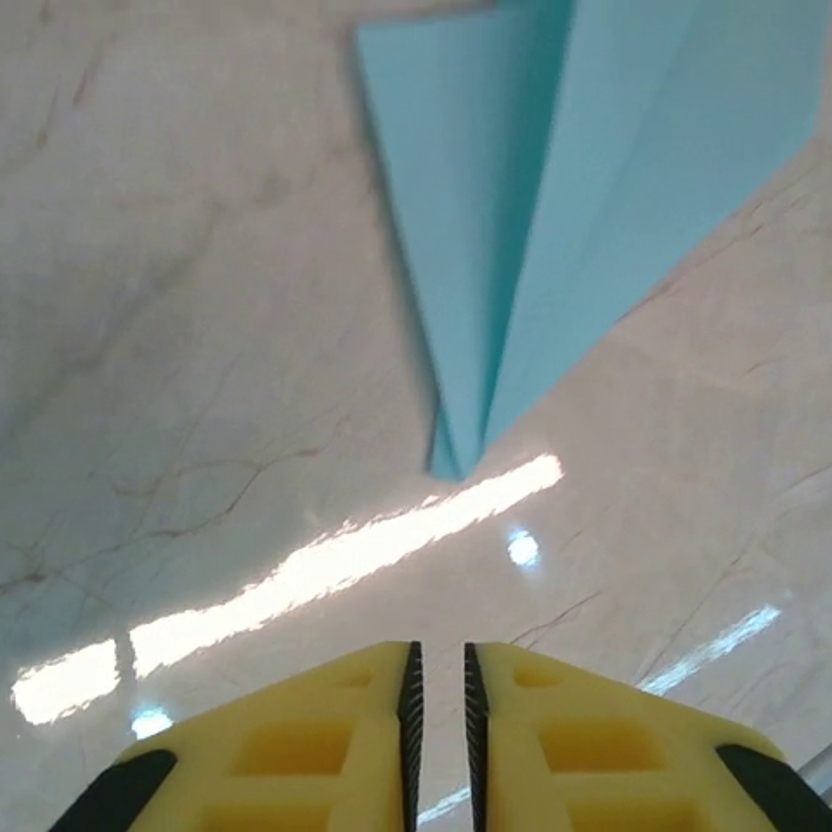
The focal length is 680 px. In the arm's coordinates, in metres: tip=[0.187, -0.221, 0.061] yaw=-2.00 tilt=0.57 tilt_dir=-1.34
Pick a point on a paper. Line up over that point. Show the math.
Paper: pixel (569, 143)
Where the gripper would land: (332, 570)
Gap right in the picture: about 0.054 m
Gap up in the picture: about 0.088 m
Picture right, in the arm's axes = (cos(yaw), sin(yaw)) = (cos(-2.00), sin(-2.00)) = (-0.416, -0.909)
Picture up, in the arm's axes = (-sin(yaw), cos(yaw)) = (0.909, -0.416)
Move = gap right * picture right + gap up * picture up = 0.054 * (-0.416, -0.909) + 0.088 * (0.909, -0.416) = (0.058, -0.086) m
Target = tip + move = (0.187, -0.221) + (0.058, -0.086) = (0.245, -0.307) m
Distance to move = sqrt(0.058^2 + (-0.086)^2) = 0.104 m
Already lined up (within 0.02 m)? 0.104 >= 0.02, so no
